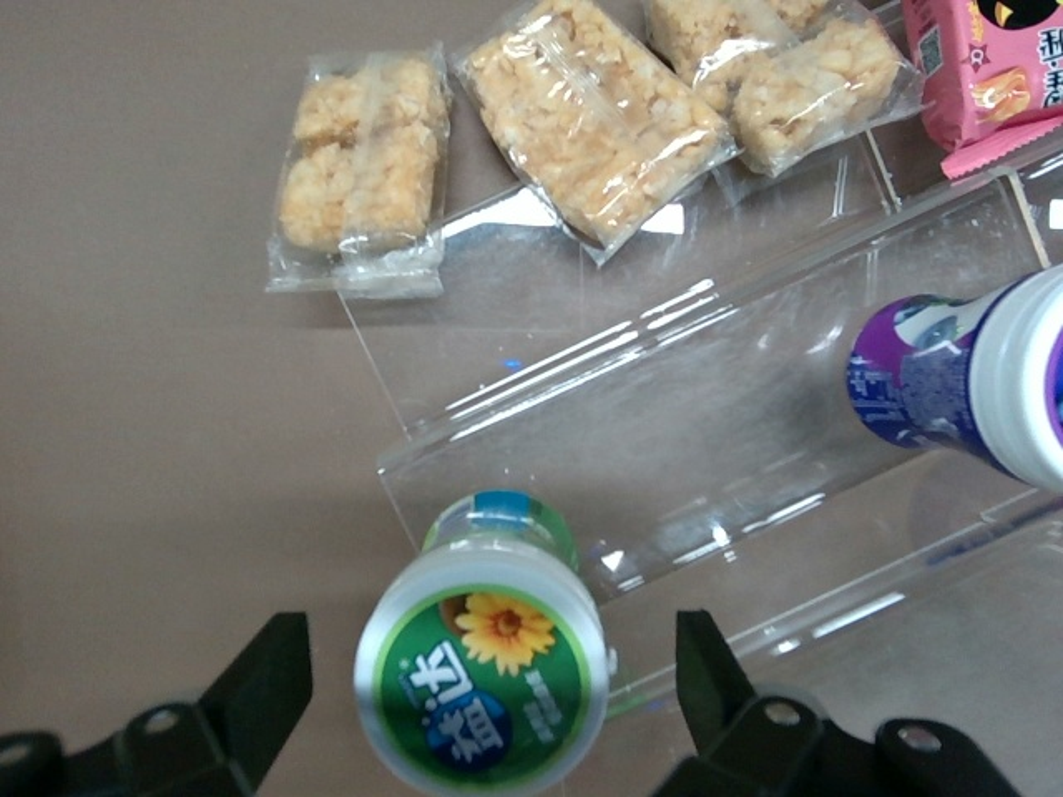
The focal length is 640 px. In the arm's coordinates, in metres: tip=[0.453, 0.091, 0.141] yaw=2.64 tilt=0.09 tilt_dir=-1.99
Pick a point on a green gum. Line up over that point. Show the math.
Green gum: pixel (482, 669)
Where the gripper would land: (498, 619)
Error right in the picture ≈ -0.002 m
Error up in the picture ≈ -0.002 m
Picture right, in the arm's axes = (cos(yaw), sin(yaw)) = (cos(2.64), sin(2.64)) = (-0.877, 0.481)
Picture up, in the arm's axes = (-sin(yaw), cos(yaw)) = (-0.481, -0.877)
Move = error right · picture right + error up · picture up = -0.002 · (-0.877, 0.481) + (-0.002) · (-0.481, -0.877) = (0.003, 0.001) m
Target = tip + move = (0.453, 0.091) + (0.003, 0.001) = (0.456, 0.092) m
Length of the move = √(0.003² + 0.001²) = 0.003 m
Lined up before moving (within 0.02 m)? 0.003 < 0.02, so yes
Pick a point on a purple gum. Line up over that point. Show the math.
Purple gum: pixel (974, 377)
Where the gripper would land: (498, 619)
Error right in the picture ≈ 0.112 m
Error up in the picture ≈ 0.057 m
Picture right, in the arm's axes = (cos(yaw), sin(yaw)) = (cos(2.64), sin(2.64)) = (-0.877, 0.481)
Picture up, in the arm's axes = (-sin(yaw), cos(yaw)) = (-0.481, -0.877)
Move = error right · picture right + error up · picture up = 0.112 · (-0.877, 0.481) + 0.057 · (-0.481, -0.877) = (-0.126, 0.004) m
Target = tip + move = (0.453, 0.091) + (-0.126, 0.004) = (0.327, 0.095) m
Length of the move = √((-0.126)² + 0.004²) = 0.126 m
Lined up before moving (within 0.02 m)? 0.126 ≥ 0.02, so no
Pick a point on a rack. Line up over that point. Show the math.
Rack: pixel (698, 432)
Where the gripper would land: (498, 619)
Error right in the picture ≈ 0.083 m
Error up in the picture ≈ 0.031 m
Picture right, in the arm's axes = (cos(yaw), sin(yaw)) = (cos(2.64), sin(2.64)) = (-0.877, 0.481)
Picture up, in the arm's axes = (-sin(yaw), cos(yaw)) = (-0.481, -0.877)
Move = error right · picture right + error up · picture up = 0.083 · (-0.877, 0.481) + 0.031 · (-0.481, -0.877) = (-0.088, 0.013) m
Target = tip + move = (0.453, 0.091) + (-0.088, 0.013) = (0.365, 0.104) m
Length of the move = √((-0.088)² + 0.013²) = 0.089 m
Lined up before moving (within 0.02 m)? 0.089 ≥ 0.02, so no
